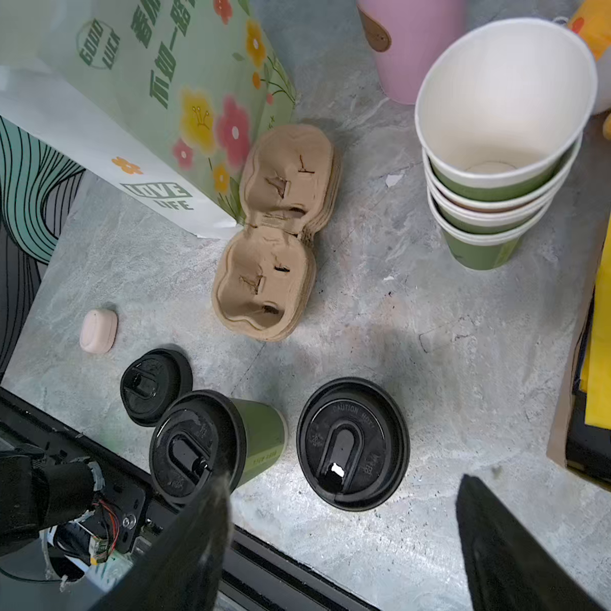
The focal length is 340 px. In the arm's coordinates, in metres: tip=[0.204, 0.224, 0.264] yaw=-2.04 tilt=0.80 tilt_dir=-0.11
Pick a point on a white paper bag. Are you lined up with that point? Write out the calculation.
White paper bag: pixel (135, 90)
Where the gripper would land if lowered vertically: (428, 430)
Error right in the image ≈ -0.178 m
Error up in the image ≈ 0.235 m
Image right, in the arm's axes = (cos(yaw), sin(yaw)) = (cos(-2.04), sin(-2.04)) = (-0.452, -0.892)
Image up, in the arm's axes = (-sin(yaw), cos(yaw)) = (0.892, -0.452)
Move = error right × image right + error up × image up = -0.178 × (-0.452, -0.892) + 0.235 × (0.892, -0.452) = (0.290, 0.053) m
New position = tip + move = (0.204, 0.224) + (0.290, 0.053) = (0.494, 0.277) m
Distance to move = √(0.290² + 0.053²) = 0.295 m
Lined up (within 0.02 m)? 0.295 ≥ 0.02, so no
